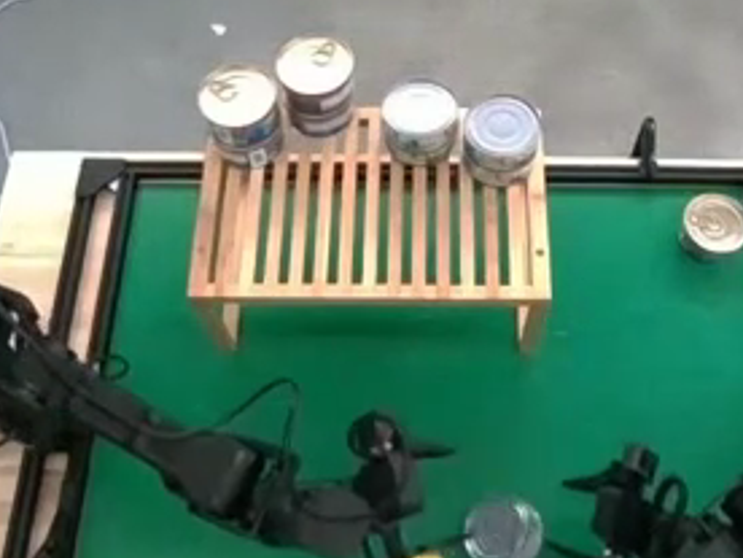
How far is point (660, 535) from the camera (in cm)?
85.8
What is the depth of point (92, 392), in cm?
68.1
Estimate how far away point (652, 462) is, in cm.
92.5
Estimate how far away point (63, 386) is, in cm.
66.7
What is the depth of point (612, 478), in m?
0.921
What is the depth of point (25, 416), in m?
0.877
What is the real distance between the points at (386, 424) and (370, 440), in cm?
2.3
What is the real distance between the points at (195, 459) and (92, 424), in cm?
9.1
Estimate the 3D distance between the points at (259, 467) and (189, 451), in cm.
6.5
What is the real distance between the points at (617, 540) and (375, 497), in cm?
24.6
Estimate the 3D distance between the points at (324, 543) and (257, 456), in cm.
10.9
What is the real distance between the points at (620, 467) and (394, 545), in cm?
26.3
